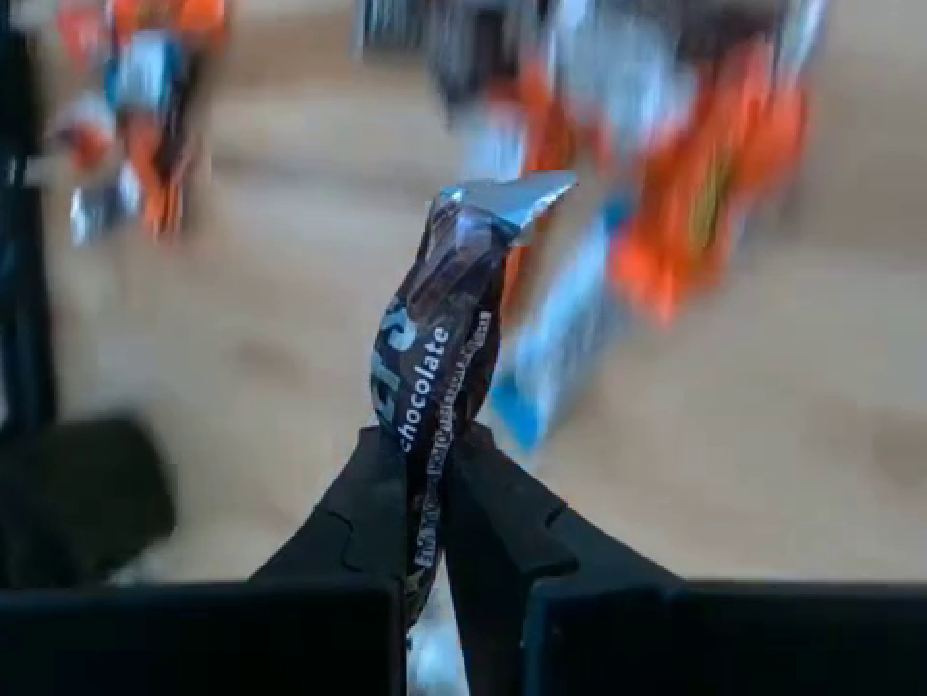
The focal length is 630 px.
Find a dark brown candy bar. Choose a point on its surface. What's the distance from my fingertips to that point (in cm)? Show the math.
Where the fingertips would meet: at (434, 455), depth ≈ 10.9 cm
Dark brown candy bar: at (437, 337), depth ≈ 9.4 cm
Forward = object depth − fingertip depth = 9.4 − 10.9 = -1.5 cm
Right of the fingertips ≈ -0.1 cm
Down from the fingertips ≈ -2.0 cm
Total distance = √(forward² + right² + down²) = √((-1.5)² + (-0.1)² + (-2.0)²) = 2.5 cm
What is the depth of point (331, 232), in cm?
30.9
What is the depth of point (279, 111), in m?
0.32
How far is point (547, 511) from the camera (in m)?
0.07
